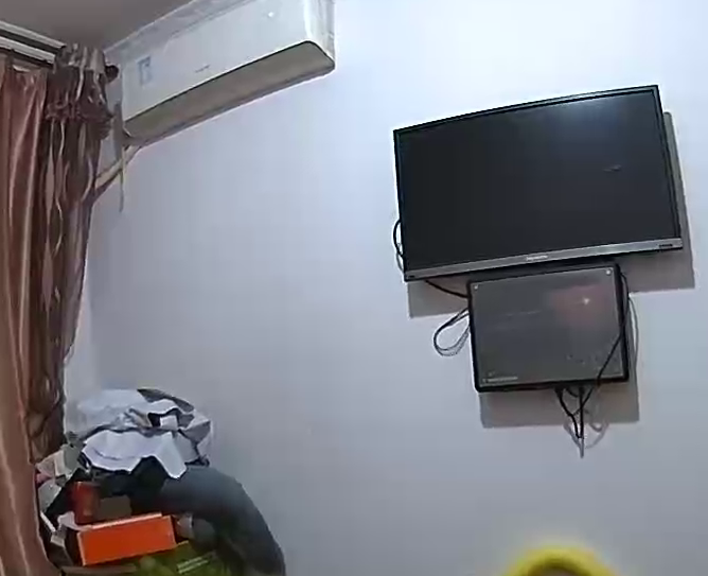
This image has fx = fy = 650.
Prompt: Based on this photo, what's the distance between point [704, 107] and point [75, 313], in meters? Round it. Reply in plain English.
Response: Straight line: 2.2 metres.

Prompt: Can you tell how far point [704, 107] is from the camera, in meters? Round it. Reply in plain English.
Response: It's 1.5 metres away.

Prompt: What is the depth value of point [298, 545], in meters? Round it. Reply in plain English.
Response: Approximately 1.9 metres.

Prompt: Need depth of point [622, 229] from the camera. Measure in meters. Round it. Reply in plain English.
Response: 1.5 metres.

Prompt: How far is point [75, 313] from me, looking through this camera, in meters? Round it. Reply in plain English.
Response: About 2.4 metres.

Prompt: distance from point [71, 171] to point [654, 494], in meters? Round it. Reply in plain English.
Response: Roughly 2.3 metres in a straight line.

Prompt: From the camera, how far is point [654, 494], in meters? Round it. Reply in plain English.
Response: 1.5 metres or so.

